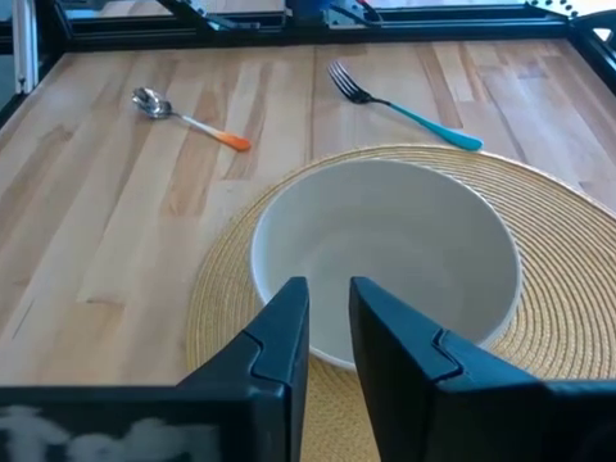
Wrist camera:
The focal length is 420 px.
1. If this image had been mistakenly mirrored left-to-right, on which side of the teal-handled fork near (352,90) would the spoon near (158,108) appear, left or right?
right
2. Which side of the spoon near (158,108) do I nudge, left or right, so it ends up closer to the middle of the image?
left
